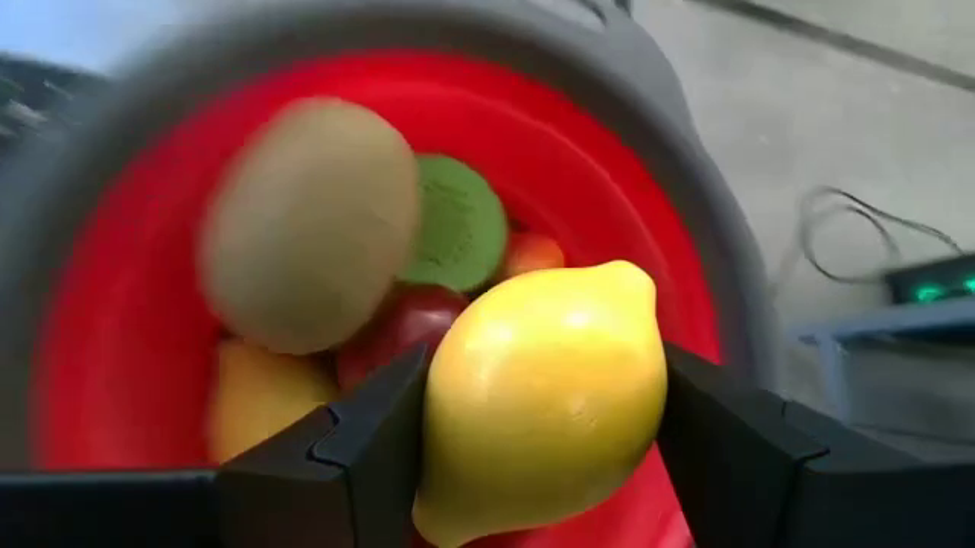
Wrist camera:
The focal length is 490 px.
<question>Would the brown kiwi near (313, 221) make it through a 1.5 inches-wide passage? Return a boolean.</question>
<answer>False</answer>
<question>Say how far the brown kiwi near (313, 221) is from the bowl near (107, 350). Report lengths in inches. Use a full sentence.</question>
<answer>The straight-line distance between the brown kiwi near (313, 221) and the bowl near (107, 350) is 2.3 inches.</answer>
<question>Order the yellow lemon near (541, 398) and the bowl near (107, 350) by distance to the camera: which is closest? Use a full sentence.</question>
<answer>Between the yellow lemon near (541, 398) and the bowl near (107, 350), the one more in the foreground is the yellow lemon.</answer>
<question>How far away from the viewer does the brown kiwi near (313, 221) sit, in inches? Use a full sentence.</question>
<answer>The distance from the camera to the brown kiwi near (313, 221) is 4.8 inches.</answer>
